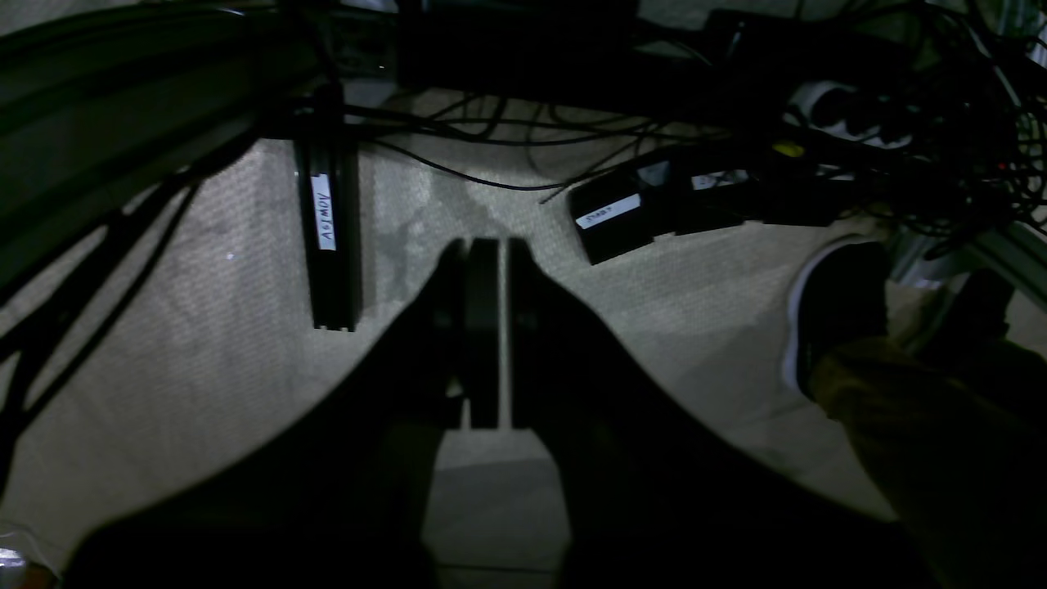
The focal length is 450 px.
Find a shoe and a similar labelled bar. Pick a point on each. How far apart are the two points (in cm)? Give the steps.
Shoe: pixel (835, 303), depth ≈ 60.3 cm
Similar labelled bar: pixel (326, 229), depth ≈ 54.0 cm
Offset across the image ≈ 66.4 cm
Depth offset = 60.3 − 54.0 = 6.3 cm
Distance = √(offset across the image² + depth offset²) = √(66.4² + 6.3²) = 66.7 cm
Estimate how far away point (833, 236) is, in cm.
59.0
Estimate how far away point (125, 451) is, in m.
0.713
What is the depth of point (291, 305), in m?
0.604
